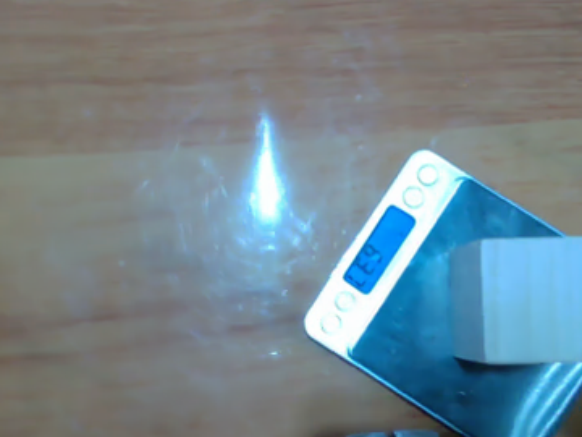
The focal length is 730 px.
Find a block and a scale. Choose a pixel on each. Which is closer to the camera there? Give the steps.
Block: at (526, 282), depth: about 29.0 cm
Scale: at (379, 316), depth: about 34.3 cm
Comparison: 29.0 < 34.3
Answer: block
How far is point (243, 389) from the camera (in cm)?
35.7
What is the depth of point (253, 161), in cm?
36.0
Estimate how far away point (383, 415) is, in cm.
35.5
